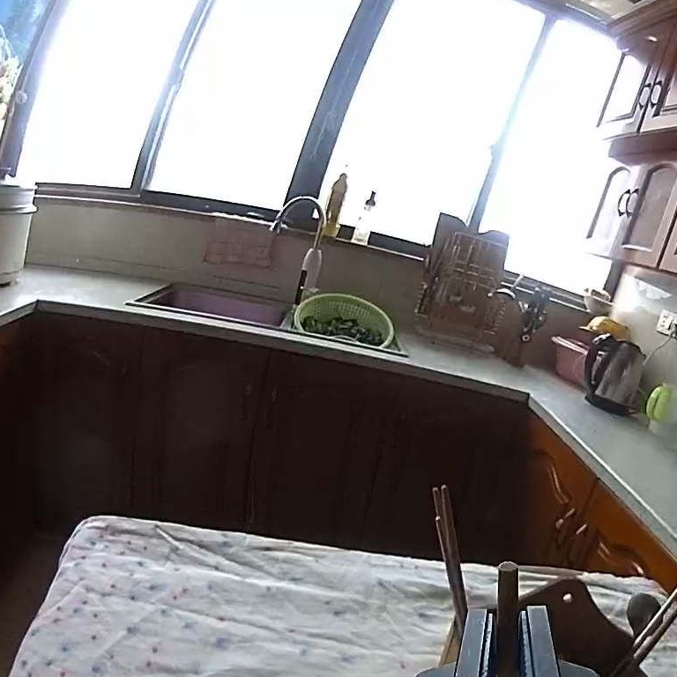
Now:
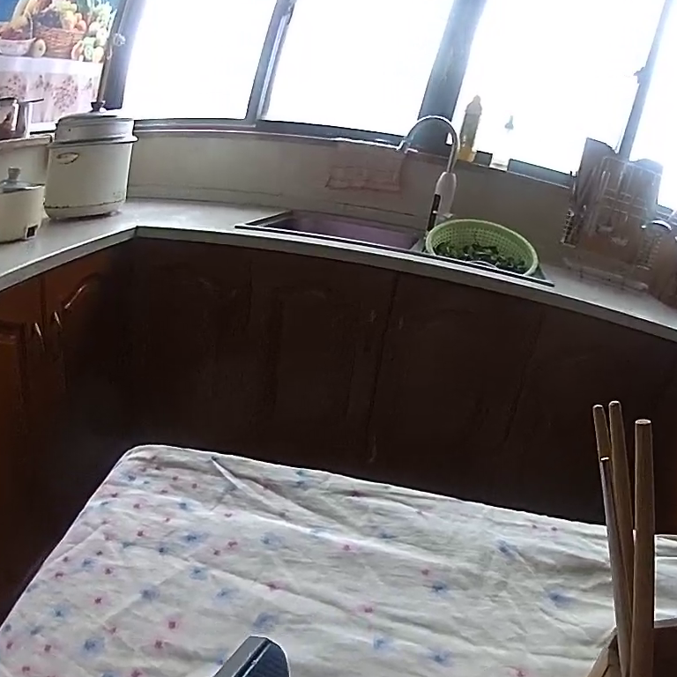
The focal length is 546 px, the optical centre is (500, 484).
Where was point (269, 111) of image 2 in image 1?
[153, 181]
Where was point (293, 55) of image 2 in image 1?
[178, 125]
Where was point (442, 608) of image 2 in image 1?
[343, 626]
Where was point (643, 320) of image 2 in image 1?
[487, 383]
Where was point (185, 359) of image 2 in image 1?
[80, 429]
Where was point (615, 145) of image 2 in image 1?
[467, 217]
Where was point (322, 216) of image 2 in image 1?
[200, 290]
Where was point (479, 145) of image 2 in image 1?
[342, 220]
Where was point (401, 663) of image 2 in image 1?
[321, 663]
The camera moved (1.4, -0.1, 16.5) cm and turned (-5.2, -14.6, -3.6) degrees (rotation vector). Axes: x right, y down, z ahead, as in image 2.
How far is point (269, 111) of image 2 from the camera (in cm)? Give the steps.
In image 1: (153, 181)
Lens distortion: too large to triangulate
Estimated depth ≈ 149.6 cm
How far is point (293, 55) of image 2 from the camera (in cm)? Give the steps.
In image 1: (178, 125)
Lens distortion: too large to triangulate
Estimated depth ≈ 138.9 cm
